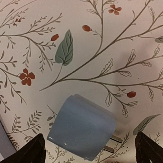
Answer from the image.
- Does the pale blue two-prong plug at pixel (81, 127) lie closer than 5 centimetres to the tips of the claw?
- yep
